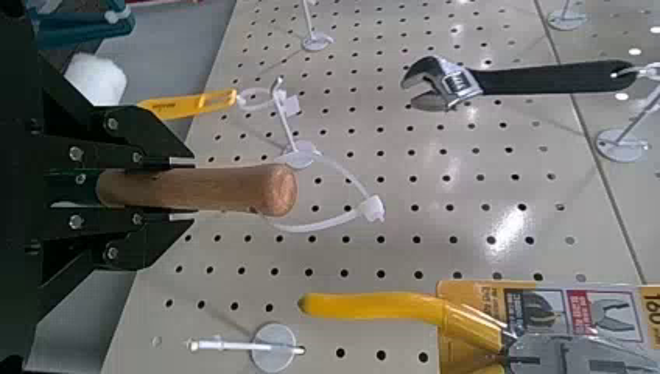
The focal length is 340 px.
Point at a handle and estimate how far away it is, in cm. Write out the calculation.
Position in the image: (586, 77)
Edges: (553, 66), (554, 93)
Span in pixels = √((554 − 553)² + (93 − 66)²) = 27 px
Physical span ≈ 1.7 cm
Depth = focal length × physical span / span in pixels = 340 × 1.7 / 27 = 21.4 cm
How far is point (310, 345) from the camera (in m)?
0.25
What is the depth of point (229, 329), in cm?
25.9
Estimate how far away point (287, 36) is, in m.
0.44
